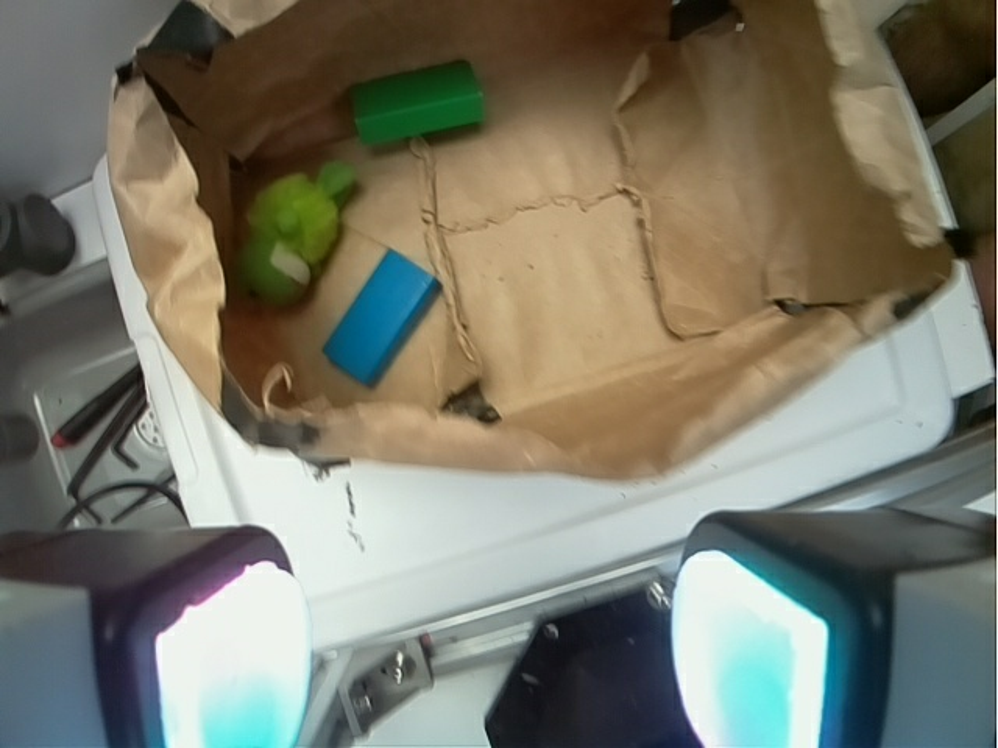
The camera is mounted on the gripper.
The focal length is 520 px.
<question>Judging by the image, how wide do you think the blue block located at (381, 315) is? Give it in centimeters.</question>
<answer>Roughly 3.4 centimeters.</answer>
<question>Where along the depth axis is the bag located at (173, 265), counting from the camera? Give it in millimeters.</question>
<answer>Roughly 153 millimeters.</answer>
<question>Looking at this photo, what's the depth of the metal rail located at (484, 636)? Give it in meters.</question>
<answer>Roughly 0.278 meters.</answer>
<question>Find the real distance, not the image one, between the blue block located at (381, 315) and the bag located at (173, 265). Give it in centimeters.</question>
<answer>Roughly 11.5 centimeters.</answer>
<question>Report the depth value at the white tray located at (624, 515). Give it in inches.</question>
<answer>Roughly 10.7 inches.</answer>
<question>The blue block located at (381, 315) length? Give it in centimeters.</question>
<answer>Roughly 6.5 centimeters.</answer>
